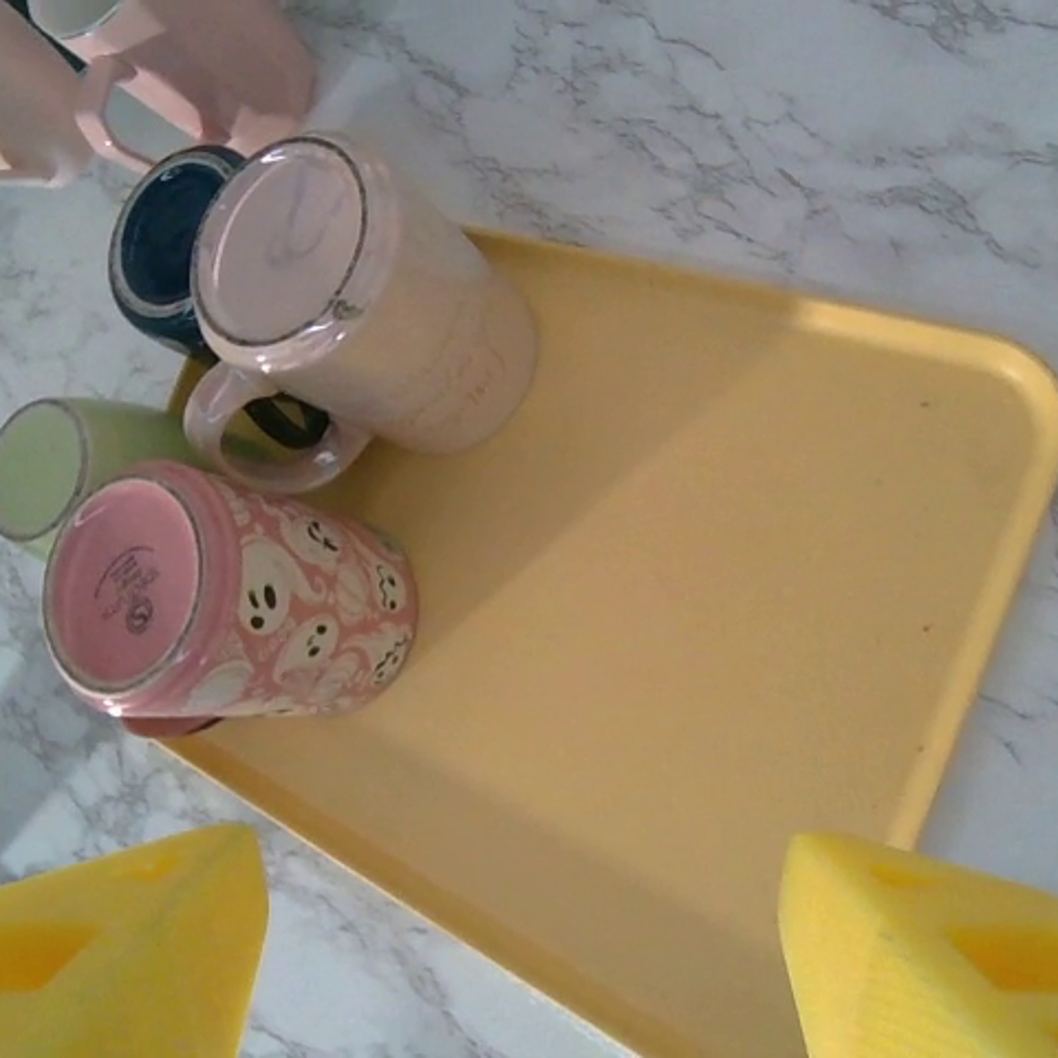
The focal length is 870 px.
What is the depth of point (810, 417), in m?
0.315
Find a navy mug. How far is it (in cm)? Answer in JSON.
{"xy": [157, 225], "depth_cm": 35.6}
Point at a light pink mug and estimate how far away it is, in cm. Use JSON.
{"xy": [221, 71], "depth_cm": 39.6}
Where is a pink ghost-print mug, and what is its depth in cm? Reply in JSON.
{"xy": [201, 596], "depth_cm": 26.8}
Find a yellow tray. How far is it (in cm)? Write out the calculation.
Position in the image: (721, 574)
Edge pixels: (462, 938), (838, 305)
Size in the image = √((838 − 462)² + (938 − 305)²) = 736 px
Real size ≈ 27.5 cm
Depth = focal length × real size ÷ size in the image = 870 × 27.5 ÷ 736 = 32.5 cm
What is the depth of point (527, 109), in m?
0.393
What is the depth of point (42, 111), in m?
0.425
